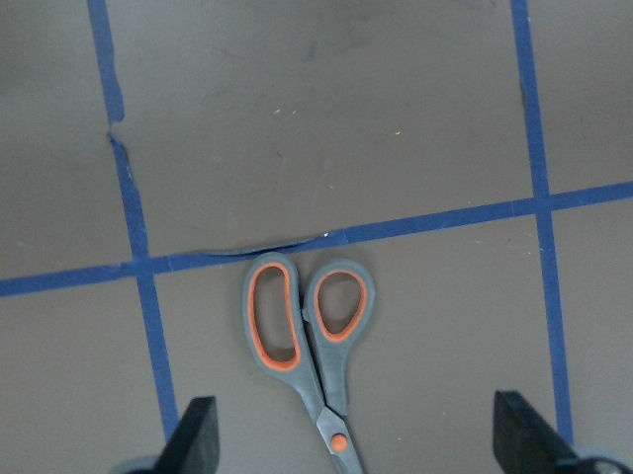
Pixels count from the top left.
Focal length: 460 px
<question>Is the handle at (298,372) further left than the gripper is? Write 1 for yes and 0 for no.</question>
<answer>1</answer>
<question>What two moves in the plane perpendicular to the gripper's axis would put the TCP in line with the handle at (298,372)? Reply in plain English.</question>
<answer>To center the handle at (298,372) on the tool axis, the gripper moves 25 mm left and 31 mm down.</answer>
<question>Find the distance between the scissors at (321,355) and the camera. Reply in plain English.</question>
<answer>The photo places the scissors at (321,355) at a depth of 267 mm.</answer>
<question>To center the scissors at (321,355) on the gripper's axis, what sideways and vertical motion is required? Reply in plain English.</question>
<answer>Aligning the claw with the scissors at (321,355) in the gripper's frame takes 11 mm left and 22 mm down.</answer>
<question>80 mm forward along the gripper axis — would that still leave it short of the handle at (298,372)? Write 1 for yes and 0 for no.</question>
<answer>1</answer>
